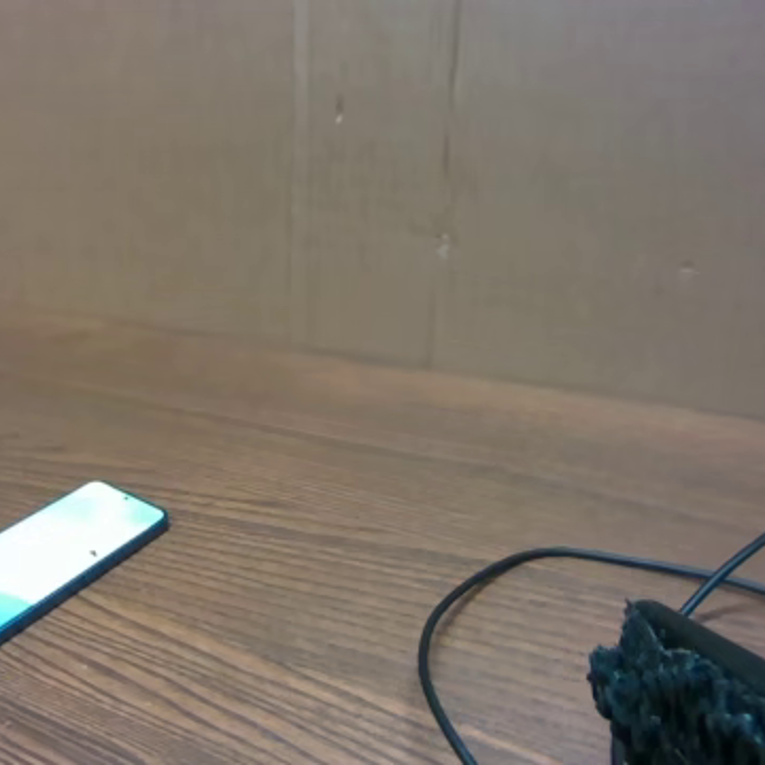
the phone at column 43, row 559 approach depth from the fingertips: 9.7 inches
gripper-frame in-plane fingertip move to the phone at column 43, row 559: Left: 5.6 inches; down: 7.4 inches
